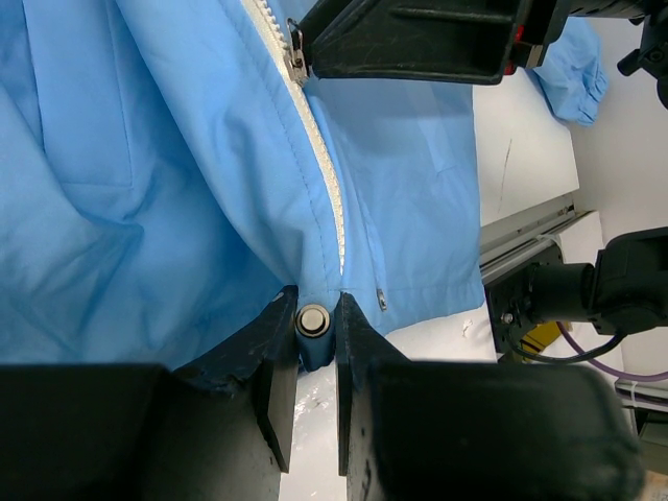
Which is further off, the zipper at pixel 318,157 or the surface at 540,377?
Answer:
zipper at pixel 318,157
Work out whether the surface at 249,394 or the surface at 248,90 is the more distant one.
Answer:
surface at 248,90
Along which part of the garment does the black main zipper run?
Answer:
The main zipper is white, not black.
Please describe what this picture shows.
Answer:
A blue garment with a white zipper lies on a white surface, with black gripper jaws at its lower edge and another black robotic device near the zipper slider.
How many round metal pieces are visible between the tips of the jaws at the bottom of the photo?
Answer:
There is one round metal piece between the tips of the jaws.
